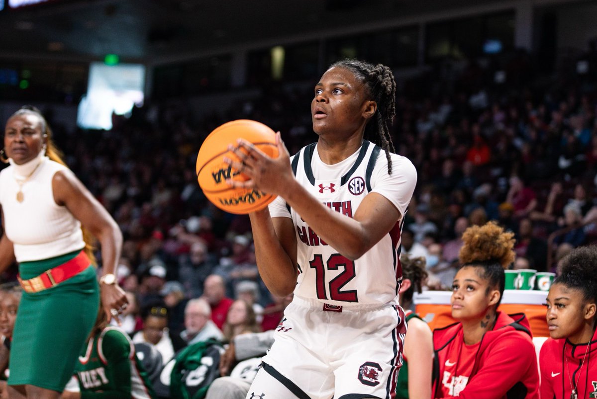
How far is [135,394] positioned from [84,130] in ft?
58.2

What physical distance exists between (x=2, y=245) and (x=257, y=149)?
2588 millimetres

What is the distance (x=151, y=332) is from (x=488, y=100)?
8.67 meters

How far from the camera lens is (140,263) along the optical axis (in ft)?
39.7

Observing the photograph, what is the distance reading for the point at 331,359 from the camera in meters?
2.53

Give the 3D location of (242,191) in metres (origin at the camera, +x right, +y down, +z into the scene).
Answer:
(-0.18, -0.03, 2.24)

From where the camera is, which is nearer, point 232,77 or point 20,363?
point 20,363

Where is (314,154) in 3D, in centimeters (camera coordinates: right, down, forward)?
(6, -18, 280)

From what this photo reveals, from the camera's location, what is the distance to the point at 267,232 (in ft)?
8.28

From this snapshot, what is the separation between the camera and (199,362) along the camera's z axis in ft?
17.4

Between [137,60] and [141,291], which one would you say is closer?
[141,291]

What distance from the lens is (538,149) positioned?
10.9 m

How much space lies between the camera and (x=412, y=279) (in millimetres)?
4074

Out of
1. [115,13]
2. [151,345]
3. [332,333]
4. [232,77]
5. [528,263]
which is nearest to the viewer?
[332,333]

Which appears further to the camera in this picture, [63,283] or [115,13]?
[115,13]

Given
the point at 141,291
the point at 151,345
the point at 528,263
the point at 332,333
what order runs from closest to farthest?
the point at 332,333, the point at 151,345, the point at 528,263, the point at 141,291

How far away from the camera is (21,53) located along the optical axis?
22312 mm

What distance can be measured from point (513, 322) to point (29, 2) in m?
13.4

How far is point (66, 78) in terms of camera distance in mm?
22891

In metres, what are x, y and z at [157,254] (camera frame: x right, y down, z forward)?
(-2.45, 0.95, 12.34)

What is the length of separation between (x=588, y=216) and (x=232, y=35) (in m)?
12.9

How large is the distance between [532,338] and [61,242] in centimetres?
263

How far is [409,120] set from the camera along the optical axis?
13898 mm
